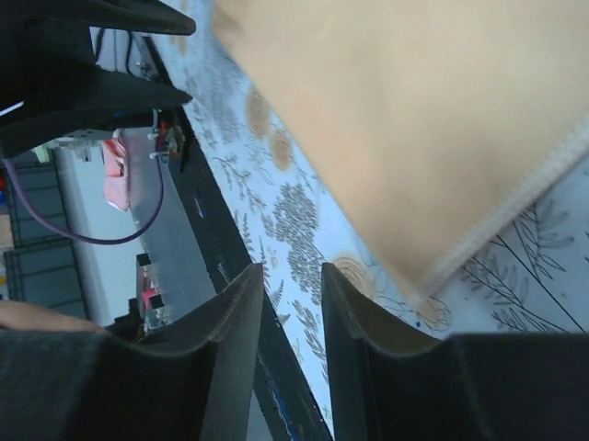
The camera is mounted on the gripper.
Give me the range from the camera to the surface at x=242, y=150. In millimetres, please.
I'd estimate 301 millimetres.
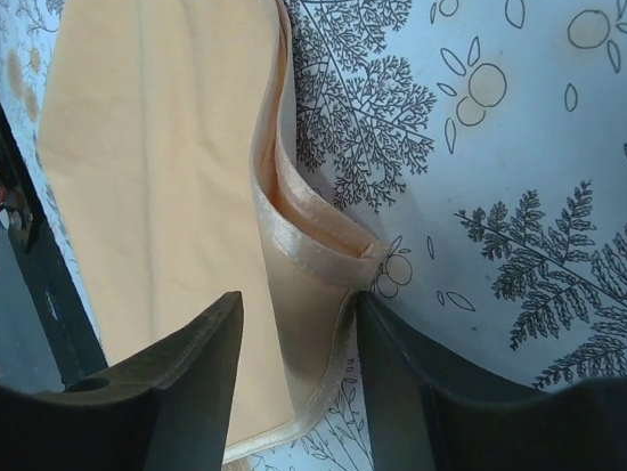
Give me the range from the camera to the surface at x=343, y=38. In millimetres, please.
I'd estimate 145 millimetres.
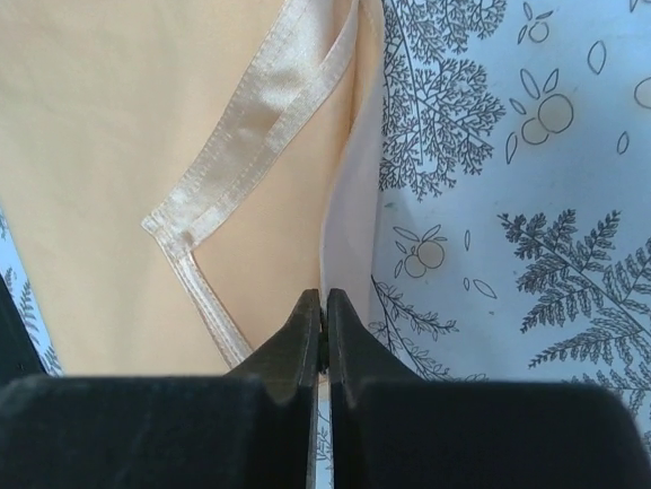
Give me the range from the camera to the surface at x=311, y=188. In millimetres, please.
I'd estimate 165 millimetres.
